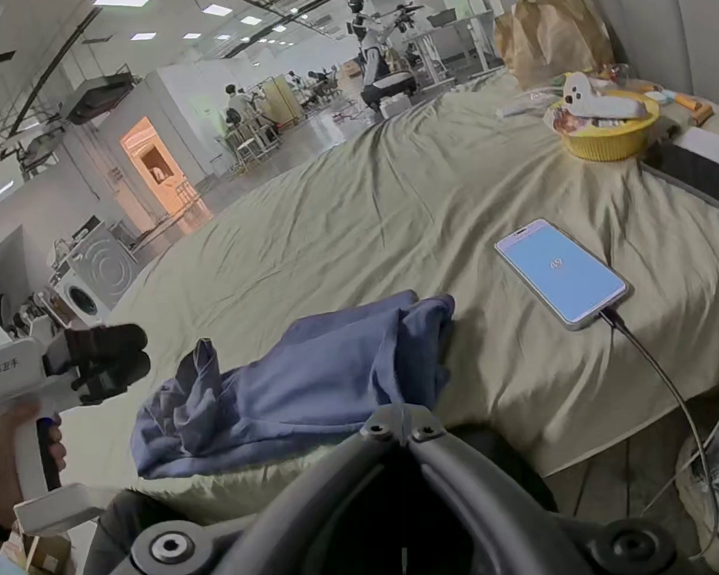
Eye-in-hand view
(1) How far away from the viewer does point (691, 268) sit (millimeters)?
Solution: That's 200mm.
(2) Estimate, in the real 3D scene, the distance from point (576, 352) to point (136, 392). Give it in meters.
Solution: ~0.708m
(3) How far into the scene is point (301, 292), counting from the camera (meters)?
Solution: The camera is 0.504m from point (301, 292).
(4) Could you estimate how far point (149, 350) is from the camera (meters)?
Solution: 0.654m or so.
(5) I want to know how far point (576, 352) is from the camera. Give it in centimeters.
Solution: I'd say 22.9cm.
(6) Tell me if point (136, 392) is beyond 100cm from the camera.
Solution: No
